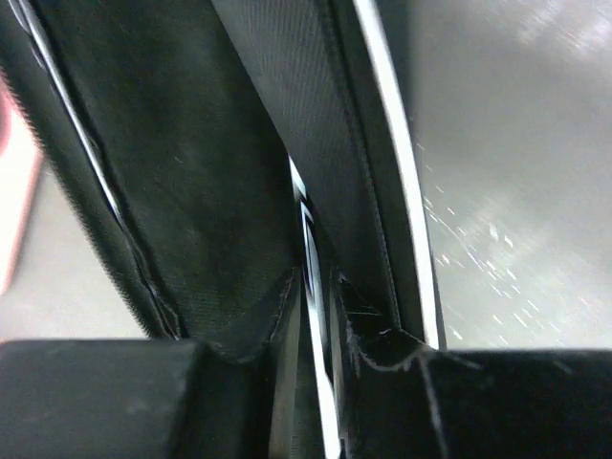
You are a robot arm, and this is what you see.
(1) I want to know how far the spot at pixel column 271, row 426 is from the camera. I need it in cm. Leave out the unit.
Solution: 6.6
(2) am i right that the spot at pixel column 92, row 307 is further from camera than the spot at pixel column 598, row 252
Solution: Yes.
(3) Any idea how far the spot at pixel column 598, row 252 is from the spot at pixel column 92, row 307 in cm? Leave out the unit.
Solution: 42.2
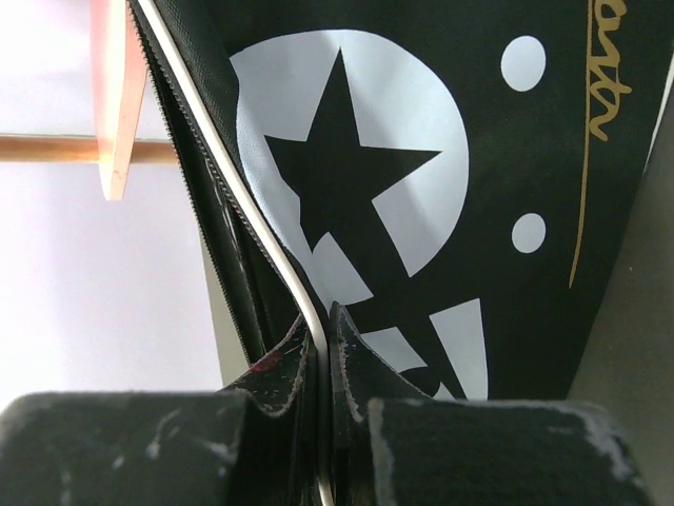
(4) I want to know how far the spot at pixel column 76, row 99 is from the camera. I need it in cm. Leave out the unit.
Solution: 70.3
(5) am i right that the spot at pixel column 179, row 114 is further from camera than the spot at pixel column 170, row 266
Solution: No.
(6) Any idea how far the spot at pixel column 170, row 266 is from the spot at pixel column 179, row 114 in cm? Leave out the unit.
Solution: 83.6
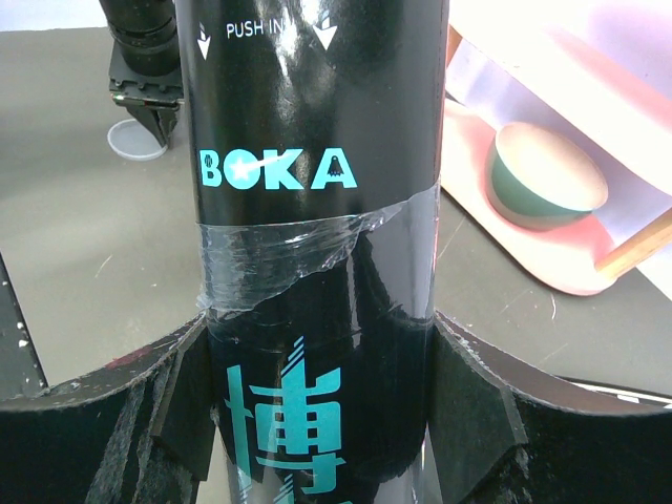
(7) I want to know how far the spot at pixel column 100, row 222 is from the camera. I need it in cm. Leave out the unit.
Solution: 40.6
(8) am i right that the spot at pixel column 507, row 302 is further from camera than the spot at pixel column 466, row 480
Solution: Yes.
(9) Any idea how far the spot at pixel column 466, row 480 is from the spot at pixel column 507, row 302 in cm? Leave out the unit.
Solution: 43.5
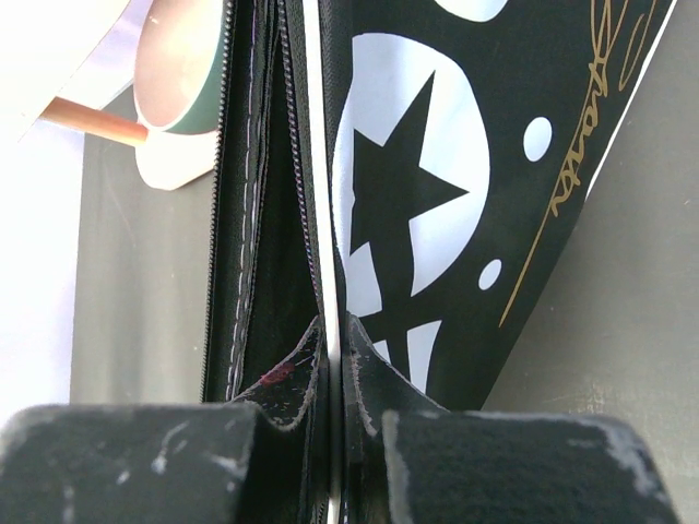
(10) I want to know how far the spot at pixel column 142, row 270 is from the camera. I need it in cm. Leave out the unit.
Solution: 60.1
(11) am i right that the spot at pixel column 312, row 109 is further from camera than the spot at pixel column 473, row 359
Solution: No.
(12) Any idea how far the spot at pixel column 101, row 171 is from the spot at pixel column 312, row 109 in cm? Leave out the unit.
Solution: 75.7
